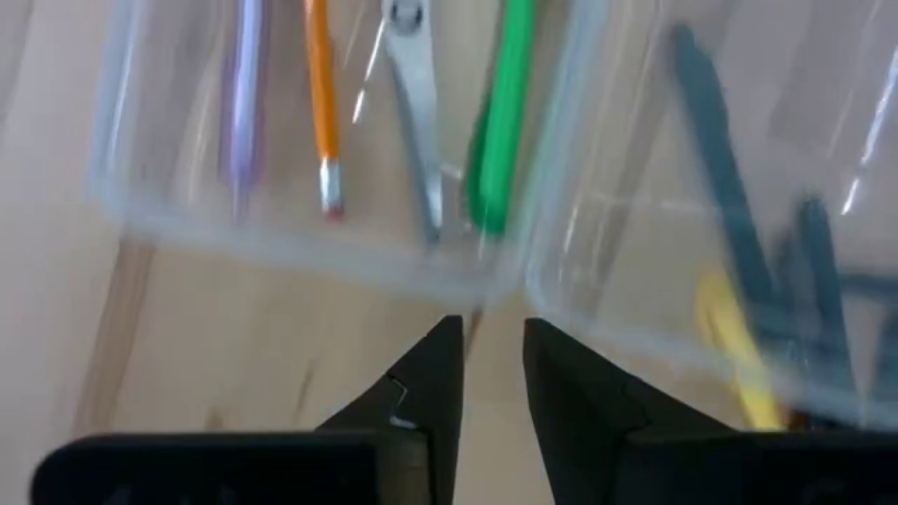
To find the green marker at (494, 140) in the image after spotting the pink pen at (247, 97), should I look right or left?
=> Right.
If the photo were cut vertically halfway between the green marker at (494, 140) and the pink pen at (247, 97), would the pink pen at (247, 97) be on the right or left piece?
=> Left.
